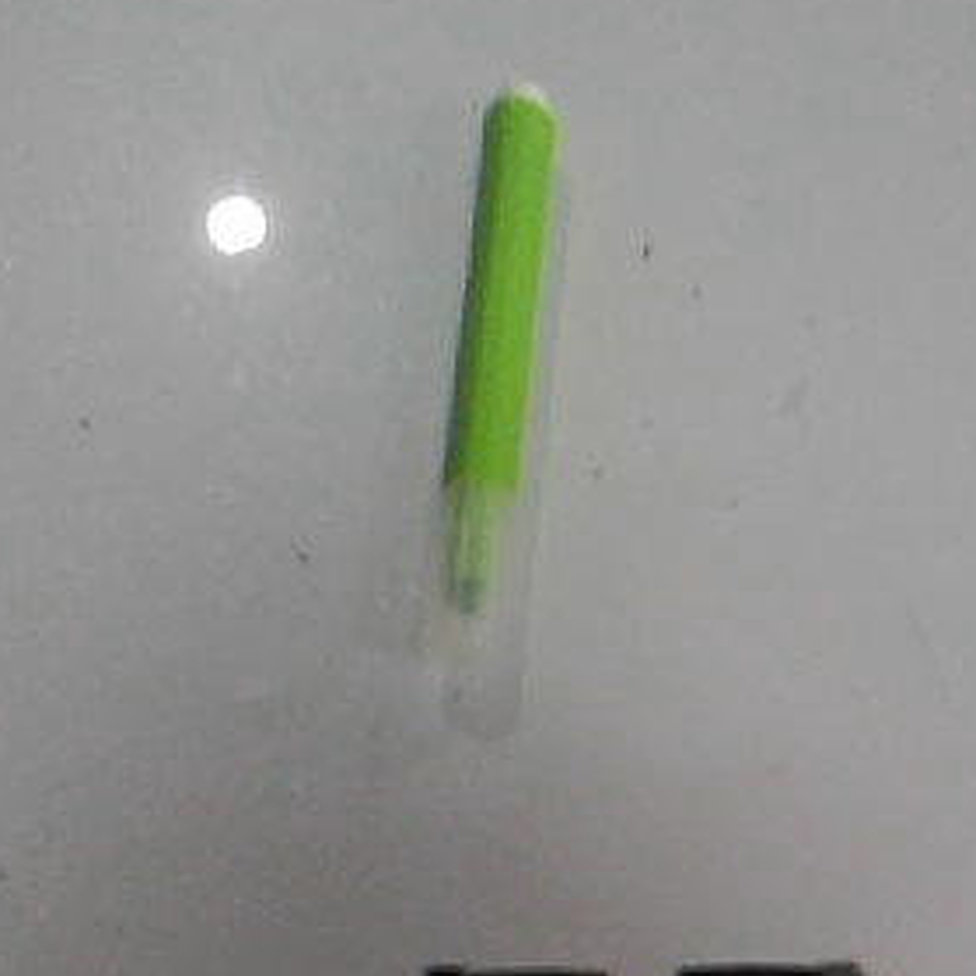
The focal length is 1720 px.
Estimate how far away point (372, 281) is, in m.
0.376
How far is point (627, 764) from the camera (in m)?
0.344
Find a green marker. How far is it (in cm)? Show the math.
Location: (481, 481)
Opposite edges: (468, 618), (527, 86)
Size in the image = √((527 − 468)² + (618 − 86)²) = 535 px
Real size ≈ 12.0 cm
Depth = focal length × real size ÷ size in the image = 1720 × 12.0 ÷ 535 = 38.6 cm
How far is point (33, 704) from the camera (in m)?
0.345
